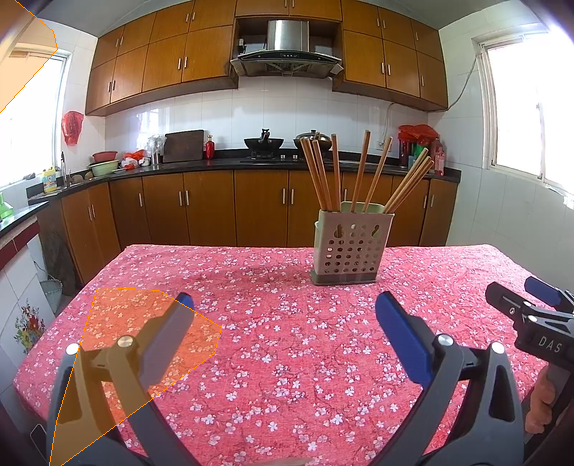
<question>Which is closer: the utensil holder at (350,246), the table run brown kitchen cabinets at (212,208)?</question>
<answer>the utensil holder</answer>
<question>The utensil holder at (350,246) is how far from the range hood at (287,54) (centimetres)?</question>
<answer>162.4cm</answer>
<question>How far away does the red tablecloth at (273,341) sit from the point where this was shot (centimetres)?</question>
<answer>26.9cm</answer>
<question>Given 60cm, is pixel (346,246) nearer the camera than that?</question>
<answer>yes</answer>
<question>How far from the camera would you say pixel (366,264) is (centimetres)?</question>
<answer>38.9cm</answer>
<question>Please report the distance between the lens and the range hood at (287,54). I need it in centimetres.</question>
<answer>124.2cm</answer>
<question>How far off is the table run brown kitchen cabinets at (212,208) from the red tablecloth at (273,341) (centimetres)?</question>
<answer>140.5cm</answer>
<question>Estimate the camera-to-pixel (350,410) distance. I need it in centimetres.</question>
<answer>16.8cm</answer>
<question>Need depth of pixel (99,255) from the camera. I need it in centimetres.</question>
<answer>130.4cm</answer>
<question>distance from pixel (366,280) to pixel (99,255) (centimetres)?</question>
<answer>190.1cm</answer>
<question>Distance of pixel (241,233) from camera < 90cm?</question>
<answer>no</answer>
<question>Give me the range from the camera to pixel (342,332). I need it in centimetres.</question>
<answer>28.2cm</answer>
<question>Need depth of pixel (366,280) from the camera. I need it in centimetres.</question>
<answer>40.3cm</answer>
